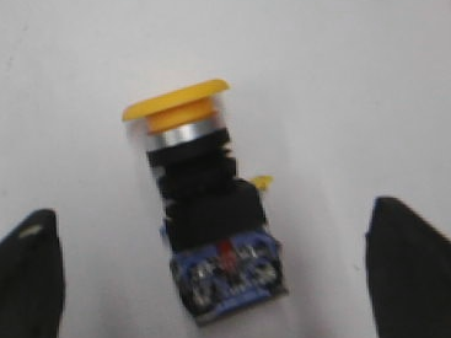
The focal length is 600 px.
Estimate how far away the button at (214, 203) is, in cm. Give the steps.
True size ≈ 7.6 cm
Edge pixels: (179, 88), (247, 307)
Apparent size = sqrt((247 - 179)^2 + (307 - 88)^2) = 229 px
Depth = focal length * true size / apparent size = 600 * 7.6 / 229 = 19.9 cm
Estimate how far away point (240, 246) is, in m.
0.203
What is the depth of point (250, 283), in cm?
20.3
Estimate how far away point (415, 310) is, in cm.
9.3
